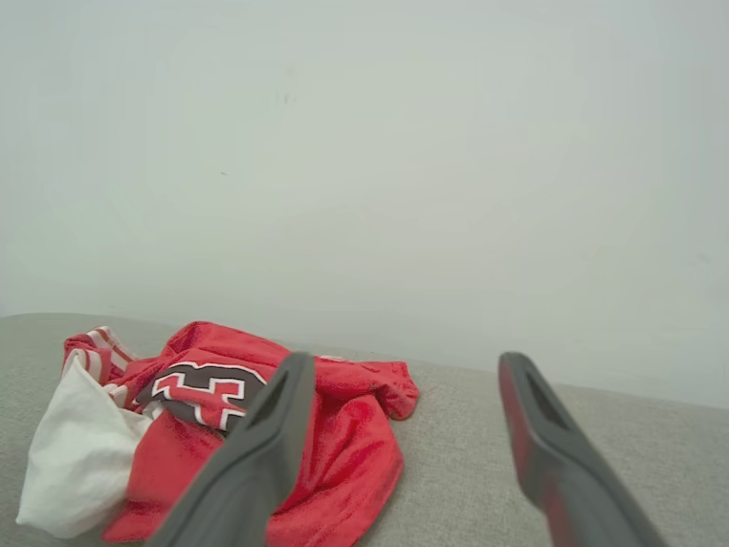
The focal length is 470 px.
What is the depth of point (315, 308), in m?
0.667
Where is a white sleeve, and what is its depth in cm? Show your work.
Location: (87, 436)
Endpoints: (53, 535), (105, 392)
Size in the image = sqrt((105 - 53)^2 + (535 - 392)^2) = 152 px
Actual size ≈ 7.5 cm
Distance from the camera = focal length * actual size / size in the image = 470 * 7.5 / 152 = 23.2 cm
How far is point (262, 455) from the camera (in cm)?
8.0
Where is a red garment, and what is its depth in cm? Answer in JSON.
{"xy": [202, 379], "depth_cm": 27.2}
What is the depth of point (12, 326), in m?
0.557
